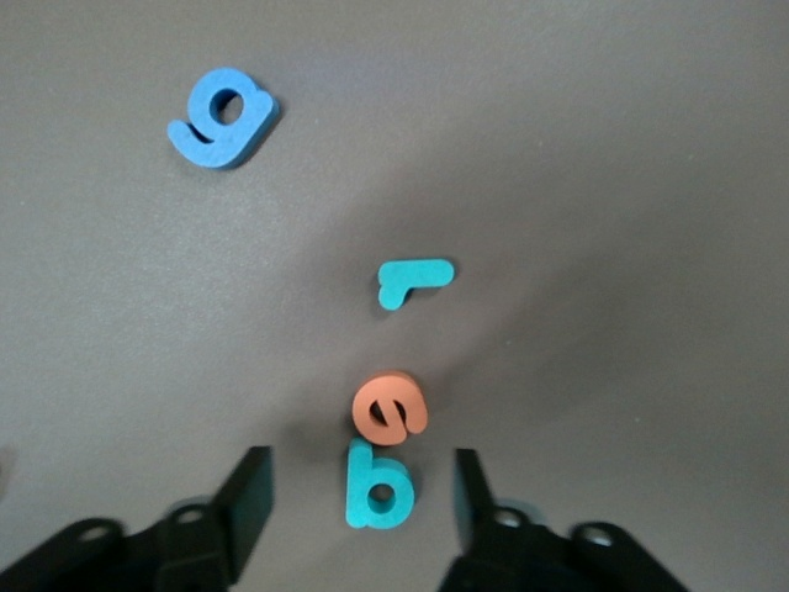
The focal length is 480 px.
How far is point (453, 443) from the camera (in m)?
0.178
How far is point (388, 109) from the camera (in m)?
0.163
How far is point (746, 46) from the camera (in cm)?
16.4
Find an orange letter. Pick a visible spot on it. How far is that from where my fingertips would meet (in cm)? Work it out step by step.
Where the fingertips would meet: at (366, 471), depth ≈ 16.4 cm
Orange letter: at (390, 387), depth ≈ 16.6 cm
Ahead = object depth - fingertip depth = 16.6 - 16.4 = 0.2 cm
Right of the fingertips ≈ 0.8 cm
Down from the fingertips ≈ -2.9 cm
Total distance = sqrt(ahead^2 + right^2 + down^2) = sqrt(0.2^2 + 0.8^2 + (-2.9)^2) = 3.0 cm
